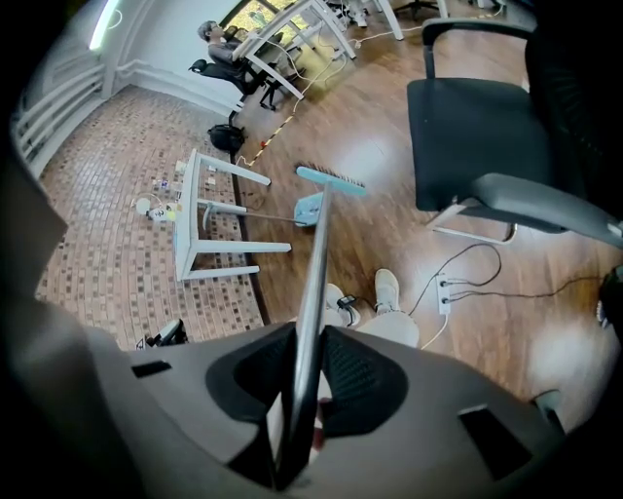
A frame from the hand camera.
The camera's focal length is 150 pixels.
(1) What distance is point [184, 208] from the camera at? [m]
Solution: Point [184, 208] lies at roughly 0.690 m from the camera.
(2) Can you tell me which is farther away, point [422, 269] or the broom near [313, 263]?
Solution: Comparing point [422, 269] with the broom near [313, 263], the object at greater depth is point [422, 269].
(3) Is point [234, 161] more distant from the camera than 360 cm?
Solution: no
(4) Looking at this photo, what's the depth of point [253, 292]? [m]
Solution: Seen from the camera, point [253, 292] lies at a depth of 1.386 m.
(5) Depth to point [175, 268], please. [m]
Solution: In this image, the depth of point [175, 268] is roughly 0.923 m.
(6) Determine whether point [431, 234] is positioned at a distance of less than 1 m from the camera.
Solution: yes
